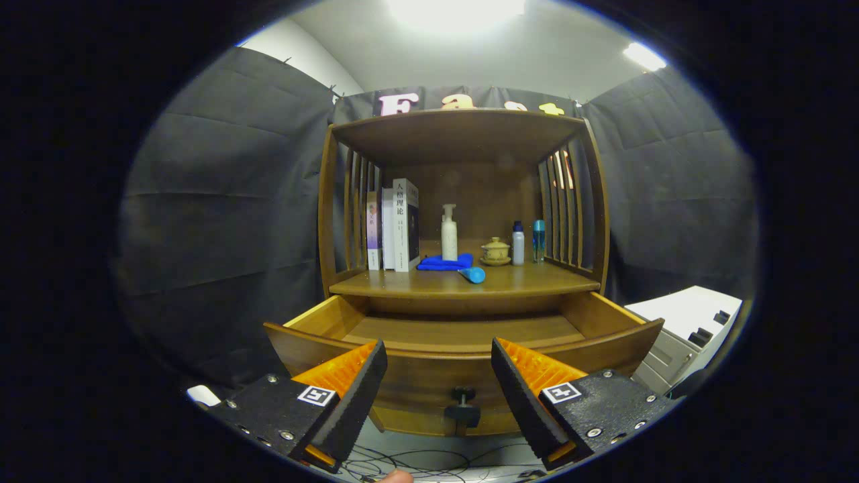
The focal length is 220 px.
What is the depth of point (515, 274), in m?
0.47
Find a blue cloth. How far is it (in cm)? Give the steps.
Pixel: (431, 263)
Edge pixels: (417, 266), (473, 260)
Apparent size = √((473 − 417)² + (266 − 260)²) = 56 px
Real size ≈ 14.8 cm
Depth = focal length × real size ÷ apparent size = 220 × 14.8 ÷ 56 = 58.1 cm
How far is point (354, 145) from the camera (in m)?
0.46
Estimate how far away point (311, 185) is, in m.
0.96
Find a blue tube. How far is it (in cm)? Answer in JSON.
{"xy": [475, 276], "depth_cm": 41.5}
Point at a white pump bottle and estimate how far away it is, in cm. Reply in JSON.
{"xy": [448, 225], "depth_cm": 59.6}
